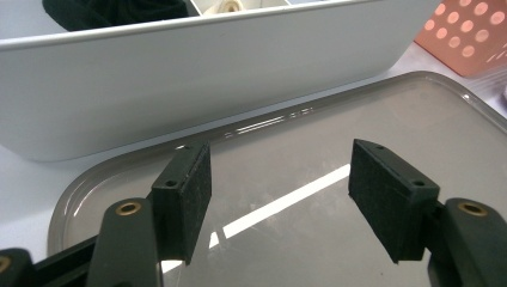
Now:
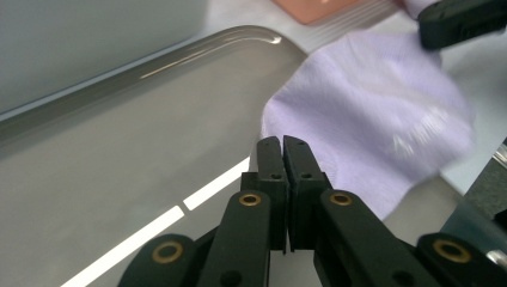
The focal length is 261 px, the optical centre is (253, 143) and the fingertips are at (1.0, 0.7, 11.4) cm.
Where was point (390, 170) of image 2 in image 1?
out of view
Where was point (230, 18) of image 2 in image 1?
[404, 65]
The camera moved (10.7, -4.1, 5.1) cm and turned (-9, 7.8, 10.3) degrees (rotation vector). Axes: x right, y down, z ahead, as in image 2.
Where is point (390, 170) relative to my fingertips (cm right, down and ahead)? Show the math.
Match in image 1: out of view, so can't triangulate
Depth ≈ 12.7 cm
Right of the camera = (x − centre x) × depth ÷ focal length = (390 − 253) × 12.7 ÷ 261 = 6.7 cm
Down from the camera = (y − centre y) × depth ÷ focal length = (170 − 143) × 12.7 ÷ 261 = 1.3 cm
Offset = (right, down, depth) − fingertips = (6.7, 1.3, 12.7) − (1.0, 0.7, 11.4) = (5.7, 0.6, 1.3) cm
Would the fingertips close on that exact spot? no
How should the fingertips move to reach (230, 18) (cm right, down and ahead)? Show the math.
Match in image 1: (404, 65)
Lens distortion: small
Without the rotation = (404, 65) rotated by (9, -7.8, -10.3) degrees = (349, 1)
Parallax in x = 349 − 230 = 119 px
Pixels from centre = 349 − 253 = 96 px
Depth = (focal length × move right − pixels from centre × move ahead) ÷ parallax = (261 × 10.7 − 96 × 5.1) ÷ 119 = (2792.7 − 489.6) ÷ 119 = 2303.1 ÷ 119 = 19.4 cm
Right of the camera = (x − centre x) × depth ÷ focal length = (230 − 253) × 19.4 ÷ 261 = -1.7 cm
Down from the camera = (y − centre y) × depth ÷ focal length = (18 − 143) × 19.4 ÷ 261 = -9.3 cm
Offset = (right, down, depth) − fingertips = (-1.7, -9.3, 19.4) − (1.0, 0.7, 11.4) = (-2.7, -10.0, 8.0) cm
Would the fingertips close on that exact spot? no
